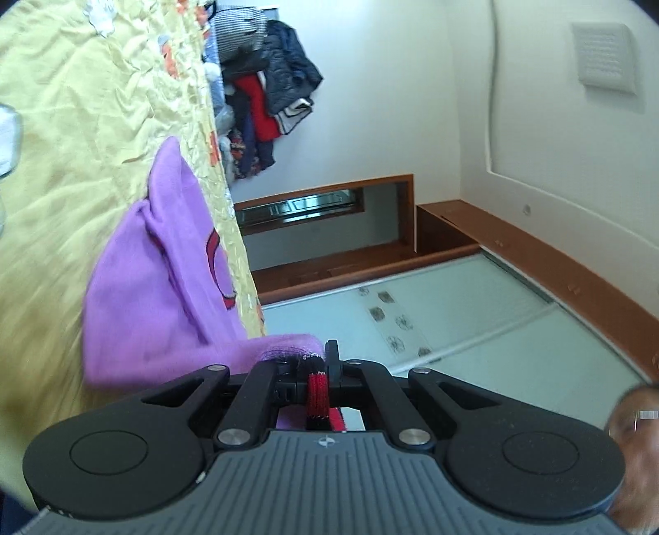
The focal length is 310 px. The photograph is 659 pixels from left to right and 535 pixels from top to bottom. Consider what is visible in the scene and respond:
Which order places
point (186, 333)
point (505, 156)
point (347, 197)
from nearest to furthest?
point (186, 333) < point (505, 156) < point (347, 197)

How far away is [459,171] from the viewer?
2.997 meters

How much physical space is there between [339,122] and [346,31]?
0.897m

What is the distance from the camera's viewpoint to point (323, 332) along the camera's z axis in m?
1.599

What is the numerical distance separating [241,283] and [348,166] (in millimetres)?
2236

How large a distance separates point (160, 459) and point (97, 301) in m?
0.156

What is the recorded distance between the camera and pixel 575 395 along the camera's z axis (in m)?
0.900

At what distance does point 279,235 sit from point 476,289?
2.804 m

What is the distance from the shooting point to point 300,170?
2624 millimetres

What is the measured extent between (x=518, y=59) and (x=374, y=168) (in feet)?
5.815

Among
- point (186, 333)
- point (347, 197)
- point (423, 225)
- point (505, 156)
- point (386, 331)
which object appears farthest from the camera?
point (347, 197)

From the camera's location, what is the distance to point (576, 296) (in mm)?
1352

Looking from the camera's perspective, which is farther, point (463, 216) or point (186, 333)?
point (463, 216)

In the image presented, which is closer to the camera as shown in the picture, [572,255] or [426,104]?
[572,255]

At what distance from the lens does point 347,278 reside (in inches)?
76.61

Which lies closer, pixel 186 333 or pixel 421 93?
pixel 186 333

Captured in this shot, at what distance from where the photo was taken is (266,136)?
2.004 m

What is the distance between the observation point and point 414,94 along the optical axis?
2488mm

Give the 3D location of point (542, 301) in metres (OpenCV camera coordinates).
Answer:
(1.253, 0.133, 1.457)

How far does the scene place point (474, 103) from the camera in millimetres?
2413

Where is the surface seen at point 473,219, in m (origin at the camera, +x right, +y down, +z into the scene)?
(1.358, -0.537, 2.563)

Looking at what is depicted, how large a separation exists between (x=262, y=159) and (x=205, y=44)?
5.416 ft

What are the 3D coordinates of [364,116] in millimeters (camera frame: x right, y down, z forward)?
(355, -1466, 2503)
